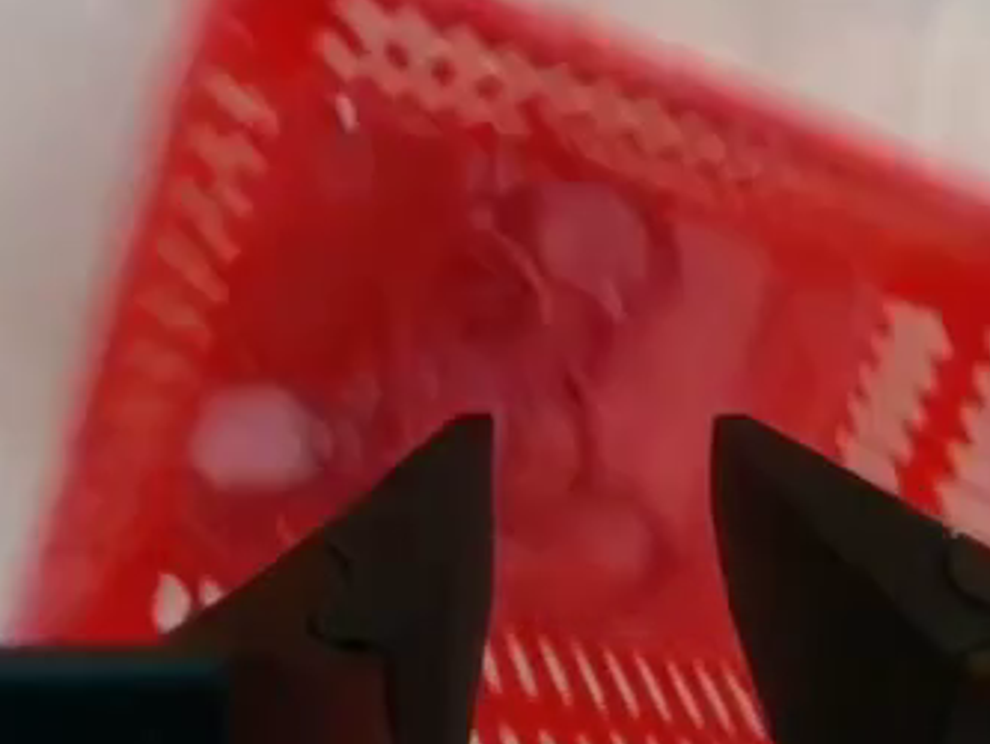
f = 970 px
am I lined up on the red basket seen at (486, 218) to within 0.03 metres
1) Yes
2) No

1) Yes

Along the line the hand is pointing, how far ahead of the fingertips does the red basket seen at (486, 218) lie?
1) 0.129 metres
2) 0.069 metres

2) 0.069 metres

